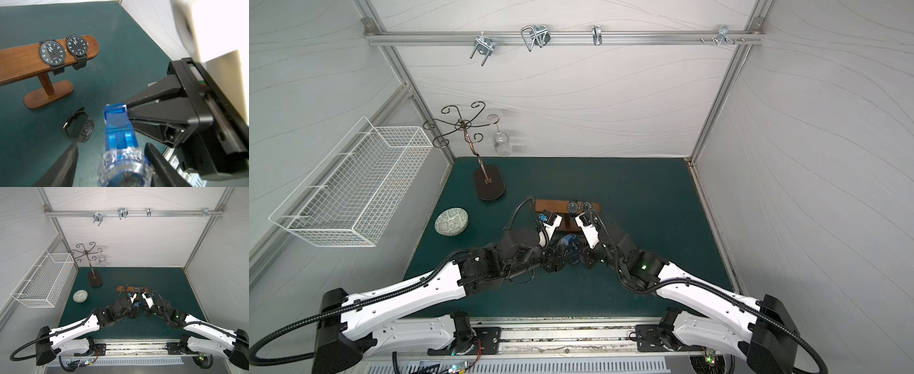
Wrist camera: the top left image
What translation of the gripper, in its own frame, lands the fingertips on the low wooden stand seen at (12, 63)?
Answer: Head 14.9 centimeters to the left, 5.1 centimeters up and 9.5 centimeters forward.
Find the left/right offset of the blue watch seen at (117, 129) relative to the tips of the gripper.
Answer: It's 0.4 centimeters to the right.
